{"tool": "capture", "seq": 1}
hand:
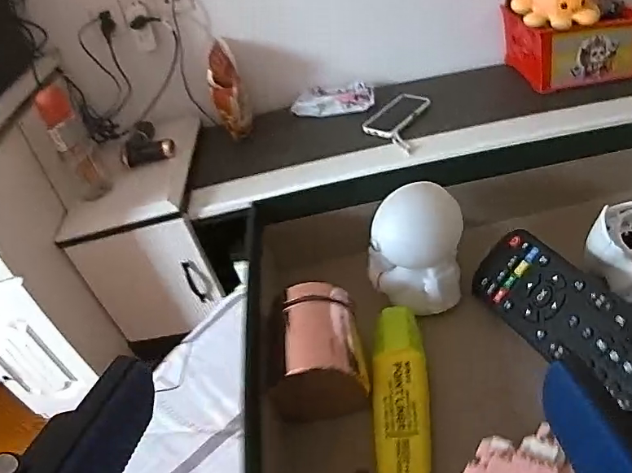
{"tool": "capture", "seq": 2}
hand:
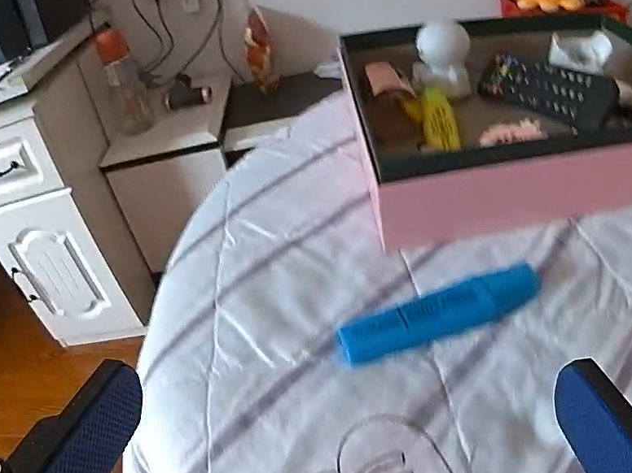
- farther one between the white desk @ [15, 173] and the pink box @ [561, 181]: The white desk.
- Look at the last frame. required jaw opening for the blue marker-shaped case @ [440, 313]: 2.4 centimetres.
